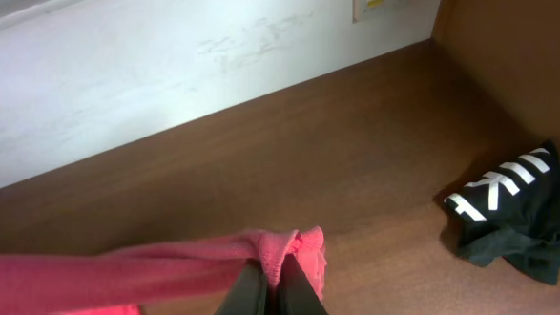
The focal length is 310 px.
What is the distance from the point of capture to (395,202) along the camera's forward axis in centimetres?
61.2

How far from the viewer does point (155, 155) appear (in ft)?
2.57

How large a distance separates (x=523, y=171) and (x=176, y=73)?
0.70 meters

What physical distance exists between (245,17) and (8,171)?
2.400 ft

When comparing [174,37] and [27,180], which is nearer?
[174,37]

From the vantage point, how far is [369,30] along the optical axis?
0.76 metres

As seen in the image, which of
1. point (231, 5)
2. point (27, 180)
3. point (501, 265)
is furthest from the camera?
point (27, 180)

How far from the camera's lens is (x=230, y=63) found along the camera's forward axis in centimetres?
72.0

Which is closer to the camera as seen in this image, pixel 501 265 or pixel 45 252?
pixel 501 265

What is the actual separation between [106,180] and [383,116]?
697 millimetres

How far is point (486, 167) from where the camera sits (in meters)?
0.62

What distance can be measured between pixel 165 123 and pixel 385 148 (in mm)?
553

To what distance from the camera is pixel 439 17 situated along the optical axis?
785 millimetres

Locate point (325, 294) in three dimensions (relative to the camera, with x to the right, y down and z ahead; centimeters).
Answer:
(7.9, 23.9, 54.6)

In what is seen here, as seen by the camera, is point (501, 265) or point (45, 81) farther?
point (45, 81)

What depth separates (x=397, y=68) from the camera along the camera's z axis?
80.2 cm

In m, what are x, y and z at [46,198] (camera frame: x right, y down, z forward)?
(-0.600, 0.104, 0.770)

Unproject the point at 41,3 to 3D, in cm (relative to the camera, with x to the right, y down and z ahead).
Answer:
(-41.2, -26.6, 51.1)

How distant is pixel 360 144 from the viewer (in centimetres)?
69.7

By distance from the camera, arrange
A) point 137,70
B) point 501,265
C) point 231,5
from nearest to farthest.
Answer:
point 501,265
point 231,5
point 137,70

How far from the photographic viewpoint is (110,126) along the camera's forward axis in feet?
2.50

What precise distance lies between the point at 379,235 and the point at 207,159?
41.9cm

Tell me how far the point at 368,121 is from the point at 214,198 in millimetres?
396
